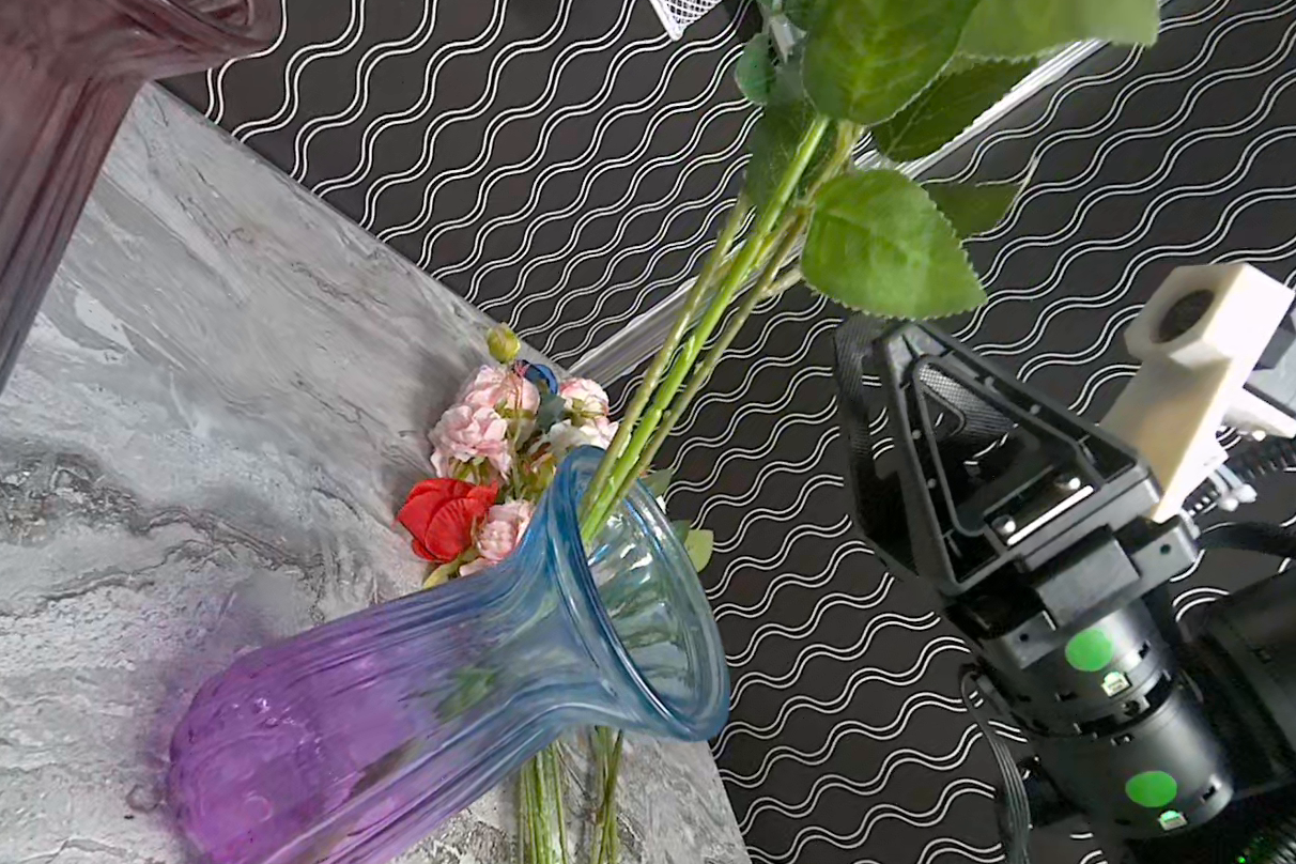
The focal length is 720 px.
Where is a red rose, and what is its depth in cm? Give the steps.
Pixel: (443, 512)
Opposite edges: (419, 556), (461, 481)
Span in pixels = sqrt((461 - 419)^2 + (556 - 481)^2) = 86 px
True span ≈ 5.8 cm
Depth = focal length * true span / span in pixels = 720 * 5.8 / 86 = 48.6 cm
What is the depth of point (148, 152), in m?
0.455
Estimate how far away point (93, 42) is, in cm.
18.2
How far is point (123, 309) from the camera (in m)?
0.386
